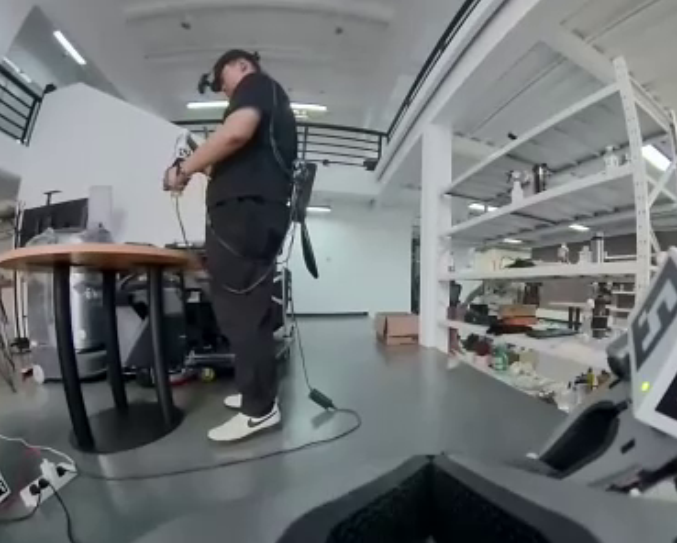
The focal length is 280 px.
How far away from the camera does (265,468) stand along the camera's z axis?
818mm

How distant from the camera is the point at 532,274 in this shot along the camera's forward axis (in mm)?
1254

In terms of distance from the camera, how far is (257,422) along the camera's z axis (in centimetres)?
104.2

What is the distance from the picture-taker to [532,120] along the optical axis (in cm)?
245.4

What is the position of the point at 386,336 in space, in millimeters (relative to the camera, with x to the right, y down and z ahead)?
(469, 662, 2745)

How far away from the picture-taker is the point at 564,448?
0.137m

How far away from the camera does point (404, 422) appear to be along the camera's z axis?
1.077 metres

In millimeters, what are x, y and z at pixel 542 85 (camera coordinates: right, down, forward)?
(1707, -1843, 1914)

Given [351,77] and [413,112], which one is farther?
[351,77]

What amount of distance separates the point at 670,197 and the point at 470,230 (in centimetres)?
146.6

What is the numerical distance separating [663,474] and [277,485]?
940 mm

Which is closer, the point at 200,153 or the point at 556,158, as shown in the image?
the point at 200,153

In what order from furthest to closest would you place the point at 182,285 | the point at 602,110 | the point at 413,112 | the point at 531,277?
the point at 413,112 > the point at 182,285 > the point at 531,277 > the point at 602,110

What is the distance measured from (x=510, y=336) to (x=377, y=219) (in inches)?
183.15

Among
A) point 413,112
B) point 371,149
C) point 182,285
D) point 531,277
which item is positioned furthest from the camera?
point 371,149

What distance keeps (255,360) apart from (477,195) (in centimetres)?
236.1

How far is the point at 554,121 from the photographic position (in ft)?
3.681

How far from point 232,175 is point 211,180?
11.1cm

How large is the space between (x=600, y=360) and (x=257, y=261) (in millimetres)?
1490

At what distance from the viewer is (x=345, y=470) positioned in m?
0.778

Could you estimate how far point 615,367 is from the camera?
0.109m

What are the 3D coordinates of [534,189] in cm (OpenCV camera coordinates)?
(107.3, -51.5, 130.7)

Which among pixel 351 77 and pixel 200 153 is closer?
pixel 200 153
